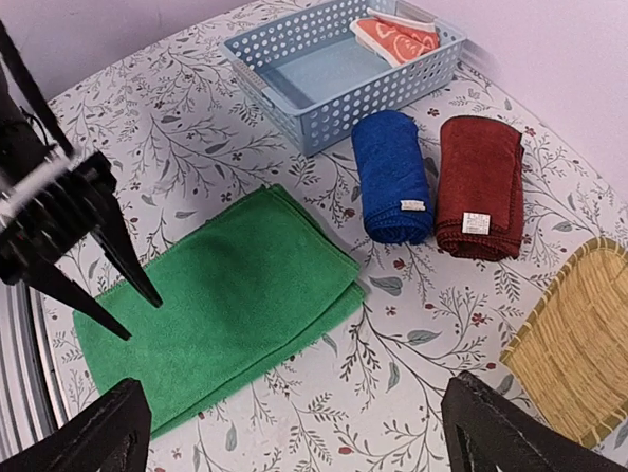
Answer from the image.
[INFO] gripper tip distance to the cloth near <258, 284> (mm): 244
[INFO] tool tip to the label near <476, 223> along axis (mm): 198
[INFO] the label near <476, 223> lateral offset from jaws (mm; positive means right): +164
